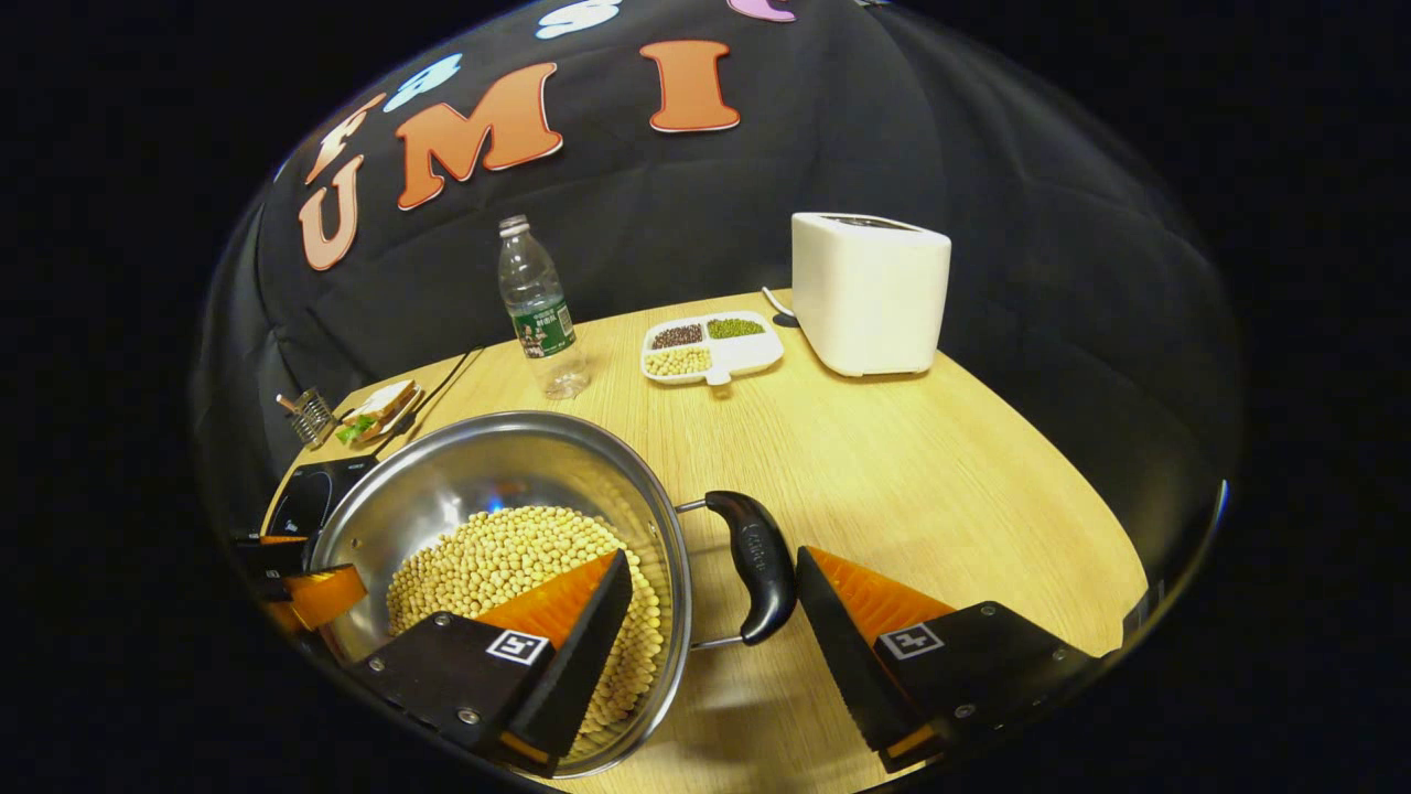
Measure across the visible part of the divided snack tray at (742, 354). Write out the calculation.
True size ≈ 16.1 cm
Opposite edges: (641, 360), (779, 340)
Apparent size = √((779 − 641)² + (360 − 340)²) = 139 px
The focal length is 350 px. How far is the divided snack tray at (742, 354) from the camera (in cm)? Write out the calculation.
Depth = focal length × true size ÷ apparent size = 350 × 16.1 ÷ 139 = 40.5 cm
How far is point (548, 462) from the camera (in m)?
0.215
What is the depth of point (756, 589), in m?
0.109
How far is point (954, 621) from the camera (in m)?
0.061
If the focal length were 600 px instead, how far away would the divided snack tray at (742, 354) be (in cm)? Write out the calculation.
Depth = focal length × true size ÷ apparent size = 600 × 16.1 ÷ 139 = 69.5 cm
